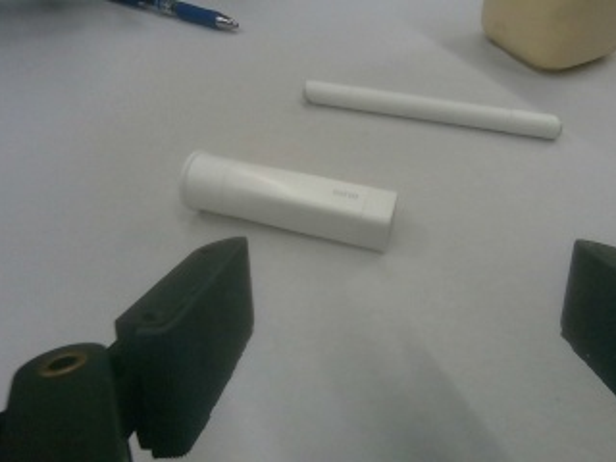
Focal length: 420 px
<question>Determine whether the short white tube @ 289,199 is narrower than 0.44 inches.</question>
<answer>Nope.</answer>
